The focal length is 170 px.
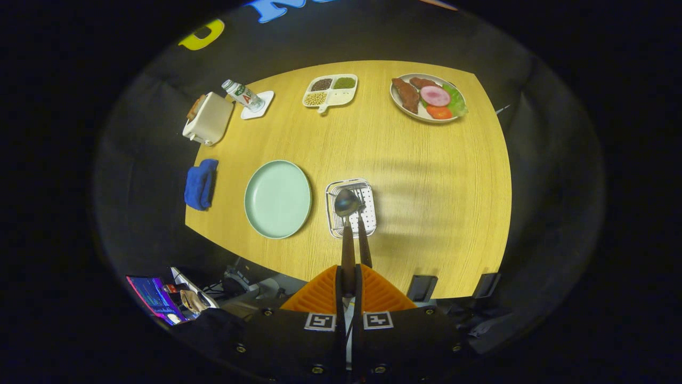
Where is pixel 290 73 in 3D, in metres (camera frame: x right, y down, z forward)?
(-0.227, -0.593, 0.509)

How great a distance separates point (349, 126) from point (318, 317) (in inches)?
17.36

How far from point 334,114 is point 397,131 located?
17.8 cm

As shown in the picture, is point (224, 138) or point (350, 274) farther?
point (224, 138)

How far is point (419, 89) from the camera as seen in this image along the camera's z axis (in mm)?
359

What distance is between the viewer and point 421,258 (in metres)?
0.322

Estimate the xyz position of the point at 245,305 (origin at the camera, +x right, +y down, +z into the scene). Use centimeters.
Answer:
(-31.8, 38.9, 38.4)

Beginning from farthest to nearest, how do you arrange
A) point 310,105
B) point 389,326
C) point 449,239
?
point 310,105 → point 449,239 → point 389,326

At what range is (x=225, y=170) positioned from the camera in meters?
0.507

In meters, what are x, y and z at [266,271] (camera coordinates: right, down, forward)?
(-0.536, 0.560, 1.003)

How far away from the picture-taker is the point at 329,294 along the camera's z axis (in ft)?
0.301

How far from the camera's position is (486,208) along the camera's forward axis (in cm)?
29.7

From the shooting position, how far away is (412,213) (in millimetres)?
342

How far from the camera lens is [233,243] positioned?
45.5cm

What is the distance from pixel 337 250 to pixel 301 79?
66.3 centimetres

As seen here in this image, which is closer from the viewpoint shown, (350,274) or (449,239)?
(350,274)

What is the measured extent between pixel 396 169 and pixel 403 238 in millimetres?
170

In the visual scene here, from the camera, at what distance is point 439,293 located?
0.297 m

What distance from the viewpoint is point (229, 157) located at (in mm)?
512

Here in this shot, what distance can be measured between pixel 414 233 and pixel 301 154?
345 millimetres

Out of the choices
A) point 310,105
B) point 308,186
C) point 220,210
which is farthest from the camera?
point 220,210

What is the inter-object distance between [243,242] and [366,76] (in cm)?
70.1

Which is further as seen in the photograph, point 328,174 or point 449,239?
point 328,174
